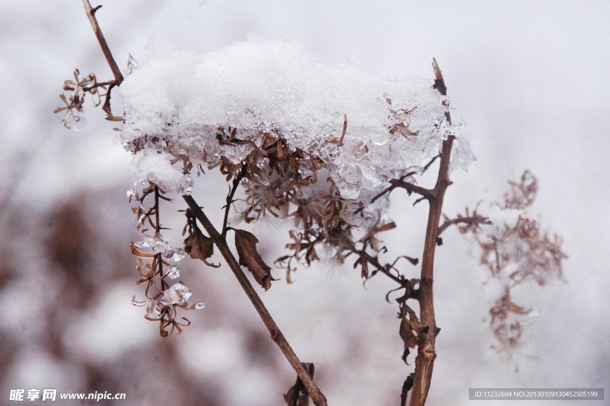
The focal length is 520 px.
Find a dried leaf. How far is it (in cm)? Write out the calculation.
Pixel: (408, 329)
Endpoints: (407, 306), (408, 363)
Size in pixels = sqrt((408 - 407)**2 + (363 - 306)**2) = 57 px
Real size ~ 1.7 cm
Distance = focal length * real size / size in pixels = 520 * 1.7 / 57 = 15.5 cm
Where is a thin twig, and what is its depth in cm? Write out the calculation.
Pixel: (231, 197)
Endpoints: (221, 234), (243, 163)
Size in pixels = sqrt((243 - 221)**2 + (234 - 163)**2) = 74 px
Real size ~ 2.1 cm
Distance = focal length * real size / size in pixels = 520 * 2.1 / 74 = 14.8 cm
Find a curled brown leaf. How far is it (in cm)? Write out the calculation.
Pixel: (252, 257)
Endpoints: (237, 229), (268, 288)
Size in pixels = sqrt((268 - 237)**2 + (288 - 229)**2) = 67 px
Real size ~ 1.9 cm
Distance = focal length * real size / size in pixels = 520 * 1.9 / 67 = 14.7 cm
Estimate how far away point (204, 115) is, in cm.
13.2
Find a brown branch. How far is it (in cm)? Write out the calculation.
Pixel: (257, 304)
Endpoints: (187, 196), (323, 405)
Size in pixels = sqrt((323 - 187)**2 + (405 - 196)**2) = 249 px
Real size ~ 7.0 cm
Distance = focal length * real size / size in pixels = 520 * 7.0 / 249 = 14.6 cm
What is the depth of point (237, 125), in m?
0.14
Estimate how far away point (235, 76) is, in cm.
13.7
